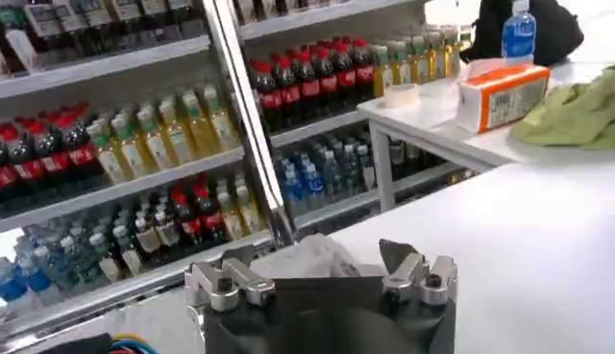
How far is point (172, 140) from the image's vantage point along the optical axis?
1.018 meters

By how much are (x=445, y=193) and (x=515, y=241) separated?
122 mm

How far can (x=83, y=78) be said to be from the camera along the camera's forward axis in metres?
0.894

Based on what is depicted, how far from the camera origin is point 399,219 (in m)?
0.410

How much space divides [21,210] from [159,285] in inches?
18.23

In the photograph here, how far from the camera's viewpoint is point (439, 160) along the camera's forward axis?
1330mm

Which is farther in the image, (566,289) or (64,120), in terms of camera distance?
(64,120)

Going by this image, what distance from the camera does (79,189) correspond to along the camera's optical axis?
3.255 feet

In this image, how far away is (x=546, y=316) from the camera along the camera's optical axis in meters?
0.253

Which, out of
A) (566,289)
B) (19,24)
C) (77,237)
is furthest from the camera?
(77,237)

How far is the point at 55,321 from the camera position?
40.49 inches

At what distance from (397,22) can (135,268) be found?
149.5cm

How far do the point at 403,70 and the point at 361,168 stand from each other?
395mm

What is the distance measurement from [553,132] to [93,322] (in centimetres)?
67.8

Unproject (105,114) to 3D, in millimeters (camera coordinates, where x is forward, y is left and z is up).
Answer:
(1056, 691, 228)

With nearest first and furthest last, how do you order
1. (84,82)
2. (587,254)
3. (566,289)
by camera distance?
(566,289) < (587,254) < (84,82)

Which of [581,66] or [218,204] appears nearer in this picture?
[581,66]

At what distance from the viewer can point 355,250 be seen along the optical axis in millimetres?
372

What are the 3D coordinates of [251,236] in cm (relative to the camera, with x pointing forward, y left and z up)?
(117.9, 22.2, -19.6)

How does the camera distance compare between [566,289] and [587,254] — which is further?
[587,254]

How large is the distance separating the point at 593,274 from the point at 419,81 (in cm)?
105.9

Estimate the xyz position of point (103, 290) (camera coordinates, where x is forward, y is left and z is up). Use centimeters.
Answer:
(107.5, 71.0, -36.4)

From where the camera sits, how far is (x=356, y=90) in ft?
3.811
